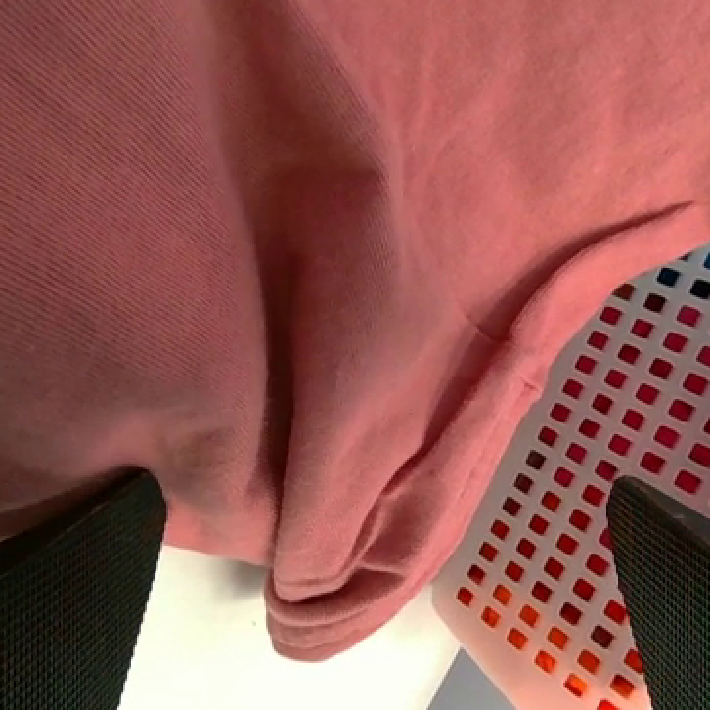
What is the Euclidean distance from the gripper fingertips to the cloth seen at (249, 212)? No need to be exact. Answer in a sentence.
Right now, the cloth seen at (249, 212) is 6 centimetres from the gripper tips.

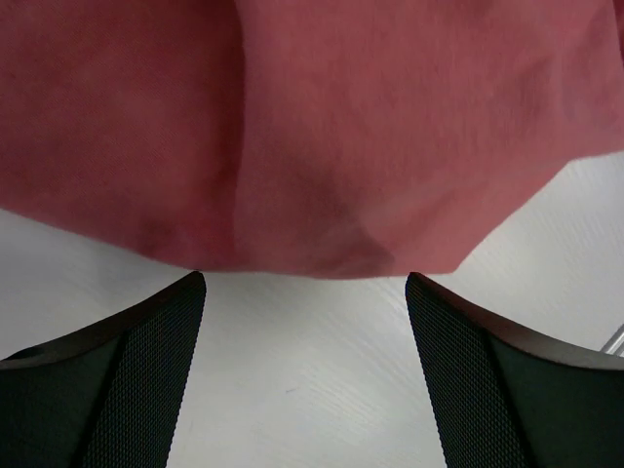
What is the Euclidean distance from the gripper fingertips to the cloth seen at (241, 179)? No need to be exact. Answer in a sentence.
Right now, the cloth seen at (241, 179) is 5 centimetres from the gripper tips.

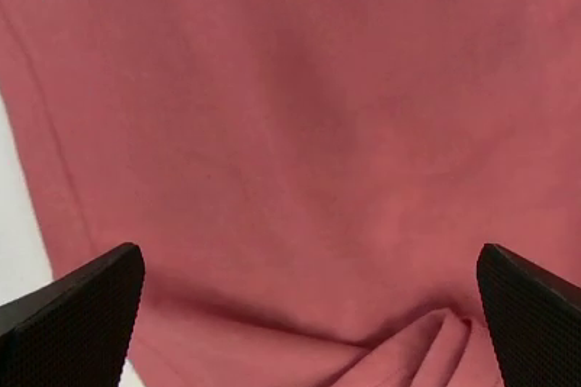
What is the Euclidean distance from the gripper fingertips to the cloth seen at (441, 51)? No need to be exact. Answer in a sentence.
Right now, the cloth seen at (441, 51) is 10 centimetres from the gripper tips.

